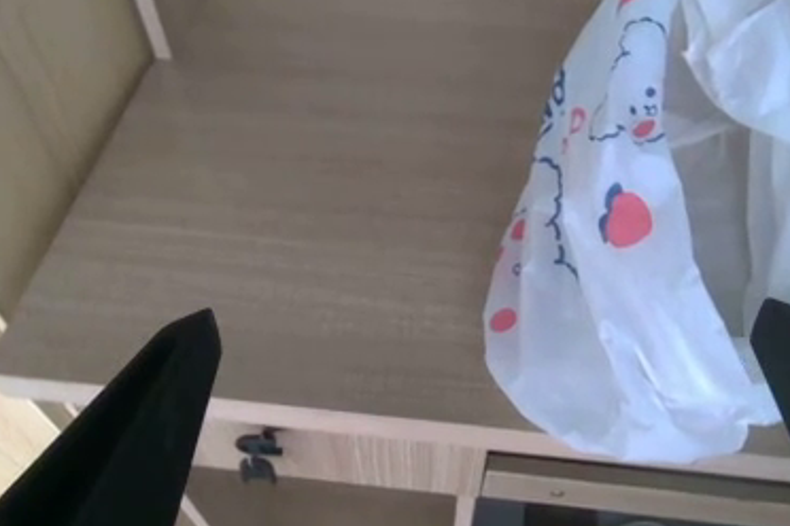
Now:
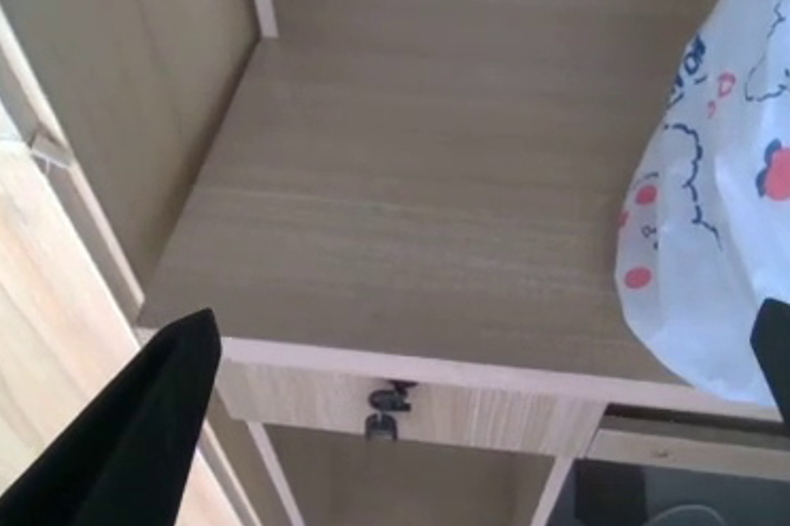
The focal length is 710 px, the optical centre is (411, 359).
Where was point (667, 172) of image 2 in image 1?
[532, 209]
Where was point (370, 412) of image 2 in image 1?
[241, 456]
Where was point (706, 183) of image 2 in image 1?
[564, 222]
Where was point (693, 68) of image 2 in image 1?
[560, 98]
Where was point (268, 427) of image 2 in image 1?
hidden
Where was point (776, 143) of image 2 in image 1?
[616, 187]
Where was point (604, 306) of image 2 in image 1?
[475, 347]
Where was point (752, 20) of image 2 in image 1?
[603, 52]
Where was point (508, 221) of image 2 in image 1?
[387, 255]
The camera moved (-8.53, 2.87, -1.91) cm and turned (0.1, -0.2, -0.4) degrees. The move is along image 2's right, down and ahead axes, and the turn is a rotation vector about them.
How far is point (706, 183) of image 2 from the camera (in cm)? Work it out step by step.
Same point in image 1: (564, 222)
Lens distortion: small
With the camera's turn undone = (564, 222) rotated by (-0.1, 0.2, 0.4) degrees = (567, 224)
Disparity in x = 567 - 706 = -139 px
Pixels from centre = 567 - 411 = 156 px
Depth = (focal length × move right - pixels from centre × move ahead) / disparity = (710 × (-8.53) - 156 × (-1.91)) / (-139) = (-6056.3 - (-297.96)) / (-139) = -5758.34 / (-139) = 41.4 cm
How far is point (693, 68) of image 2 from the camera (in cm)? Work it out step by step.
Same point in image 1: (560, 98)
Lens distortion: small
With the camera's turn undone = (560, 98) rotated by (-0.1, 0.2, 0.4) degrees = (564, 100)
Disparity in x = 564 - 693 = -129 px
Pixels from centre = 564 - 411 = 153 px
Depth = (focal length × move right - pixels from centre × move ahead) / disparity = (710 × (-8.53) - 153 × (-1.91)) / (-129) = (-6056.3 - (-292.23)) / (-129) = -5764.07 / (-129) = 44.7 cm
